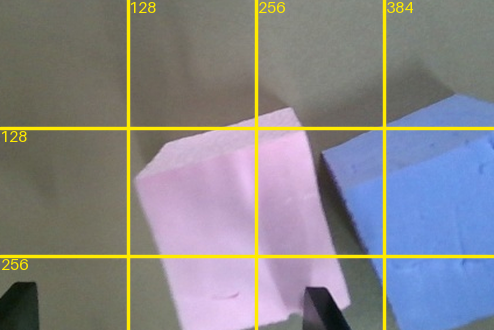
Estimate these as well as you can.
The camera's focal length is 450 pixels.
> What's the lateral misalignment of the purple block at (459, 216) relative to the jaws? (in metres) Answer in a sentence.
Centering the tool tip on the purple block at (459, 216) calls for a sideways translation of 0.091 metres right.
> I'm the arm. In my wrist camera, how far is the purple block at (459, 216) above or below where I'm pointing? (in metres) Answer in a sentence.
In the end effector frame, the vertical misalignment between the approach axis and the purple block at (459, 216) is 0.040 metres up.
